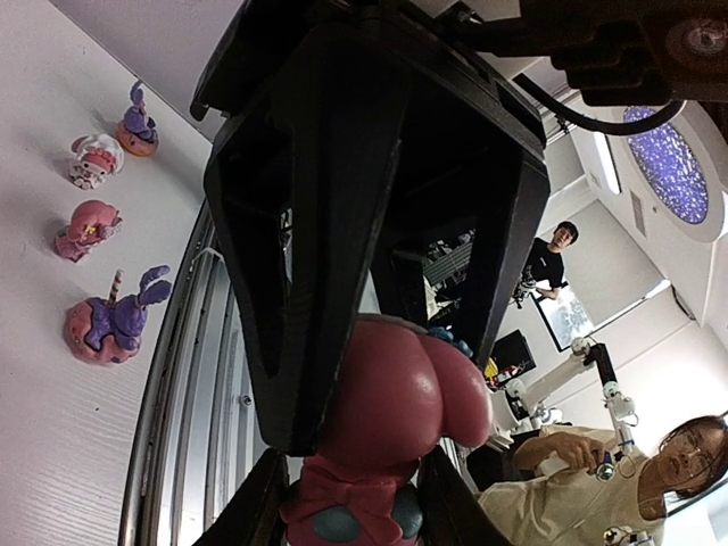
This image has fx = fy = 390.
what's the real distance pixel x=620, y=228 to pixel x=394, y=391
I need it in cm. No need to be exact.
roughly 553 centimetres
Where along the depth axis is pixel x=620, y=228, counting from the camera in cm? No need to be exact.
roughly 429 centimetres
What's the distance from my viewpoint to pixel x=375, y=380 in cm? No need to be exact.
roughly 7 centimetres
So how much further back is pixel x=96, y=50 than pixel x=394, y=391, then in cm? No need to be exact.
roughly 36 centimetres
What's the z-distance of pixel x=305, y=98 from the camera in cm? No need to be exact.
roughly 6 centimetres
distance from camera to pixel x=185, y=243 in cm? No need to be exact.
roughly 43 centimetres
